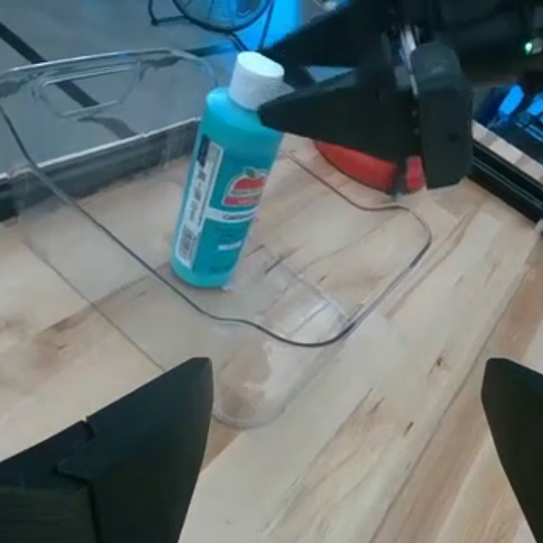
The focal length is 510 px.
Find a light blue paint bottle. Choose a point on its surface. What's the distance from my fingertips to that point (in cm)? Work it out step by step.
Where the fingertips would meet: at (360, 374), depth ≈ 11.0 cm
Light blue paint bottle: at (220, 178), depth ≈ 30.8 cm
Forward = object depth − fingertip depth = 30.8 − 11.0 = 19.8 cm
Right of the fingertips ≈ -6.7 cm
Down from the fingertips ≈ -8.4 cm
Total distance = √(forward² + right² + down²) = √(19.8² + (-6.7)² + (-8.4)²) = 22.5 cm
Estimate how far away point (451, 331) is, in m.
0.447
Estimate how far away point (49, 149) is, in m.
0.374
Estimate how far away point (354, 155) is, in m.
0.555
